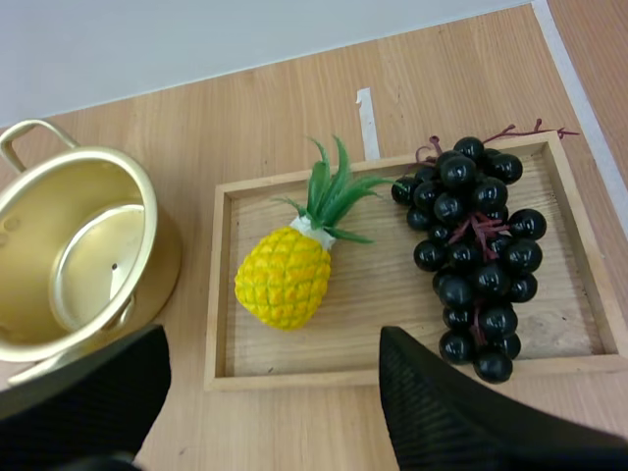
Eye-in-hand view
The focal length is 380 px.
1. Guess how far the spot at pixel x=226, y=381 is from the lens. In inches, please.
The spot at pixel x=226, y=381 sits about 10.2 inches away.
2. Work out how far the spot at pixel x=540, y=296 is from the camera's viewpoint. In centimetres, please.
I'd estimate 24.7 centimetres.
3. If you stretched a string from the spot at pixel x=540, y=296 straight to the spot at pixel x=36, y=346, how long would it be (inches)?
About 12.9 inches apart.
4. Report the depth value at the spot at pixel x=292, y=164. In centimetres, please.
About 33.8 centimetres.
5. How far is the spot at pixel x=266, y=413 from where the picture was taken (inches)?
About 10.5 inches from the camera.
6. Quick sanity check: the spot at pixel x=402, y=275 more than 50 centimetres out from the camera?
No
